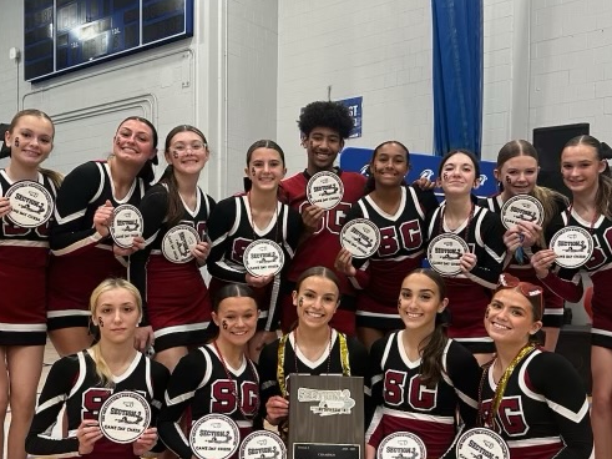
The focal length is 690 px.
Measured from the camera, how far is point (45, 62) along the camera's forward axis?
10.1 meters

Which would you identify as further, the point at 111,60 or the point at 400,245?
the point at 111,60

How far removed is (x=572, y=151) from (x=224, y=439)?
1821 mm

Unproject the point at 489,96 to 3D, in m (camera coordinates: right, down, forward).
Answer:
(1.90, -1.37, 7.25)

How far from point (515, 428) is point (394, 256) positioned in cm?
100

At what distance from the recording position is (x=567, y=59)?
6.93 meters

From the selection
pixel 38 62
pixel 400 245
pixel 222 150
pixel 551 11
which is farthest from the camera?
pixel 38 62

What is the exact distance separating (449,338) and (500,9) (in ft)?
18.1

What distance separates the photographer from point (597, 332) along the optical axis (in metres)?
2.96

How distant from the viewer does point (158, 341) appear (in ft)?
9.37

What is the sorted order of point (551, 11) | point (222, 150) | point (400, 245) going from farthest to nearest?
1. point (222, 150)
2. point (551, 11)
3. point (400, 245)

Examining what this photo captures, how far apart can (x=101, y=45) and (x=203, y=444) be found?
793 centimetres

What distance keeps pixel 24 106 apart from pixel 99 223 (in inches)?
351

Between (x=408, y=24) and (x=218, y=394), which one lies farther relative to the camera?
(x=408, y=24)

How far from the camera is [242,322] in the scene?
260 cm

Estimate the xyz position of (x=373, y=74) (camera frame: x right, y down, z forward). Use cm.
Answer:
(78, -178, 809)

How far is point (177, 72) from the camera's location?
865cm

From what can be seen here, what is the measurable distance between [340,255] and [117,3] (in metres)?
7.26

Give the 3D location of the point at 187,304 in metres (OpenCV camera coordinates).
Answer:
(-0.50, 0.32, 2.91)

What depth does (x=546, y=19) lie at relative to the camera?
7083 millimetres

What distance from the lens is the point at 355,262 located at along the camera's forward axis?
3.09m

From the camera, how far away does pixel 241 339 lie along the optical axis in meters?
2.61
